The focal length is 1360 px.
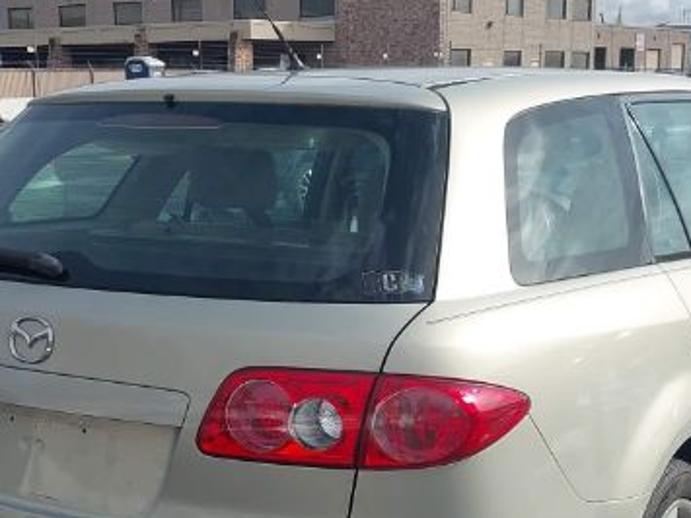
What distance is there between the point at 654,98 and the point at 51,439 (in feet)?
6.62

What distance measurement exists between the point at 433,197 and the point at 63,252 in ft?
2.75

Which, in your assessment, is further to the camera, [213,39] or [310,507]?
[213,39]

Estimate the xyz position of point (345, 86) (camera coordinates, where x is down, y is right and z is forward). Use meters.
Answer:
(-0.40, 0.00, 3.27)

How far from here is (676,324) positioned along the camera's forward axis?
3.34 metres

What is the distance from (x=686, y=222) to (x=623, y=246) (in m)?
0.44

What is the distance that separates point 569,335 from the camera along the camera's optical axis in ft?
9.54

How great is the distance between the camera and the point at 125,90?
345 cm

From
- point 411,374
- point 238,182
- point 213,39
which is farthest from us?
point 213,39

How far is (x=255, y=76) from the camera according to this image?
3.56 m

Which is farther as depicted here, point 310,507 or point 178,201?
point 178,201

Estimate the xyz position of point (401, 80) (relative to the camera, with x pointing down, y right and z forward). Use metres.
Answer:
(-0.43, 0.14, 3.35)

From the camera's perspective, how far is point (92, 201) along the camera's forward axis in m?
3.37

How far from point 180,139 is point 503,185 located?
785mm

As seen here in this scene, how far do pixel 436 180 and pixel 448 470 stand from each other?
2.15ft

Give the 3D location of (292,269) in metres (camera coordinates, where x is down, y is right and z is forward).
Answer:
(0.02, -0.11, 2.80)

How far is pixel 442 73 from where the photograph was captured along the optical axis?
11.7ft

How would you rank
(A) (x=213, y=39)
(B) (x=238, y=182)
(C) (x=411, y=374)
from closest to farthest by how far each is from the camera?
(C) (x=411, y=374), (B) (x=238, y=182), (A) (x=213, y=39)

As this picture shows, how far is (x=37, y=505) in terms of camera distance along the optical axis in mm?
2854

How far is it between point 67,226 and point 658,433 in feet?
4.78

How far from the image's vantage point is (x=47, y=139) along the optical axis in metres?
3.50

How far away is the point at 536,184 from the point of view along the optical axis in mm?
3178
